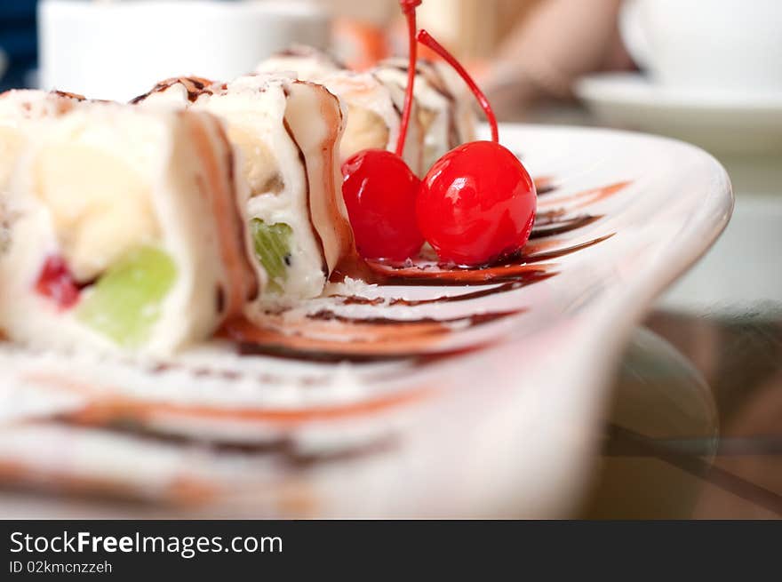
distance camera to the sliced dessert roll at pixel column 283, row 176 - 236 mm
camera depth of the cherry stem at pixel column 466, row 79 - 287 mm
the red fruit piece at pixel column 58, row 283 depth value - 206 mm
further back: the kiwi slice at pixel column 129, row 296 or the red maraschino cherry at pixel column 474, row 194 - the red maraschino cherry
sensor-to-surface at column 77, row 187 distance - 207 mm
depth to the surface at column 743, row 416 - 207 mm
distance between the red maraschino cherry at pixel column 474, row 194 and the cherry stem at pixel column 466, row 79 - 45 mm
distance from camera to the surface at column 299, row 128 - 238 mm
